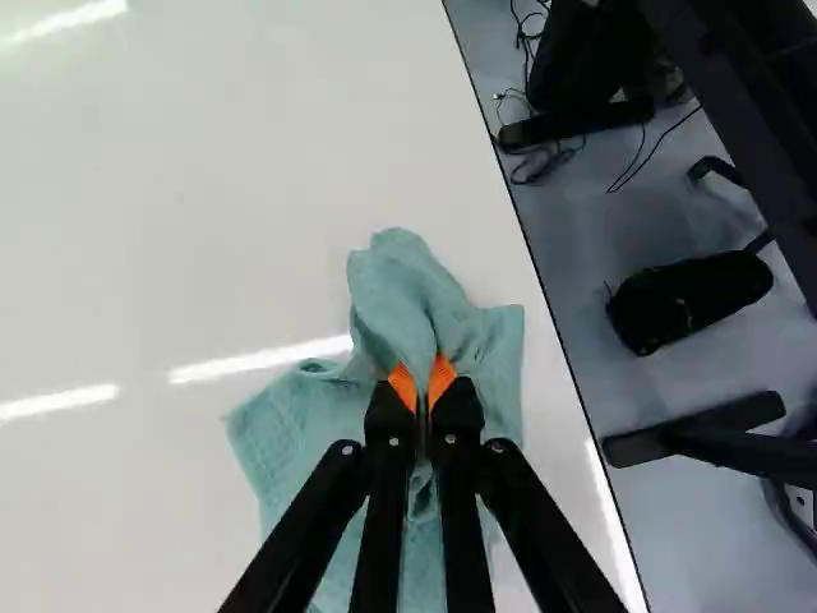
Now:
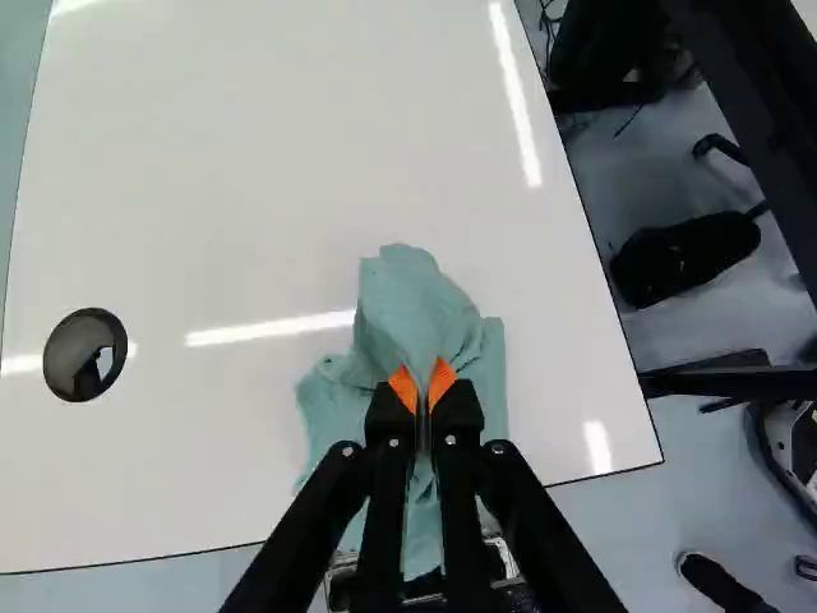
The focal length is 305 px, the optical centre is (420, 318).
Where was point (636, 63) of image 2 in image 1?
[625, 83]
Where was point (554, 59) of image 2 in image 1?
[534, 81]
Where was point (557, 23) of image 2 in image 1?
[535, 40]
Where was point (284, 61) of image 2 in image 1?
[149, 202]
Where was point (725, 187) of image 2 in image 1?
[725, 210]
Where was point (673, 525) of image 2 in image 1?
[688, 594]
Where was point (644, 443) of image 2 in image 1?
out of view
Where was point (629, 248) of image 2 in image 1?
[628, 289]
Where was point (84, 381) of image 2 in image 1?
out of view
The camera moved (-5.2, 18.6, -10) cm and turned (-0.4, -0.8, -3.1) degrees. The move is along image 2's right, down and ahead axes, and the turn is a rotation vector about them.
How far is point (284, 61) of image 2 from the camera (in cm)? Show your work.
Match in image 1: (149, 202)
Lens distortion: small
Without the rotation = (149, 202) rotated by (0.4, 0.8, 3.1) degrees = (162, 187)
Parallax in y = 187 - 61 = 126 px
Pixels from centre = 187 - 318 = -131 px
Depth = (focal length × move down - pixels from centre × move ahead) / parallax = (305 × 18.6 - (-131) × (-10)) / 126 = (5673 - 1310) / 126 = 4363 / 126 = 34.6 cm
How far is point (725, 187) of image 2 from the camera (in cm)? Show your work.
Match in image 1: (725, 210)
Lens distortion: too large to triangulate
Estimated depth ≈ 118.1 cm
